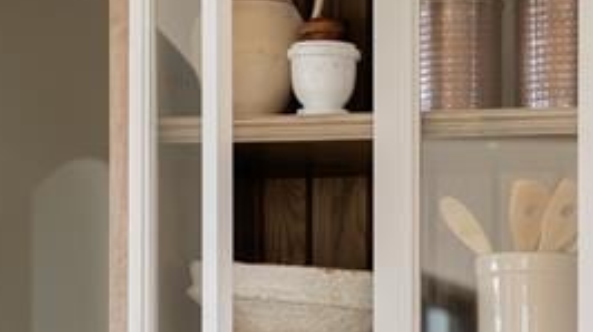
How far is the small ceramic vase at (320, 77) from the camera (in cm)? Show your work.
Edge pixels: (324, 38), (324, 115)
True size ≈ 10.0 cm
Apparent size = 115 − 38 = 77 px
Focal length ≈ 2010 px
Distance = focal length × true size ÷ apparent size = 2010 × 10.0 ÷ 77 = 261.0 cm
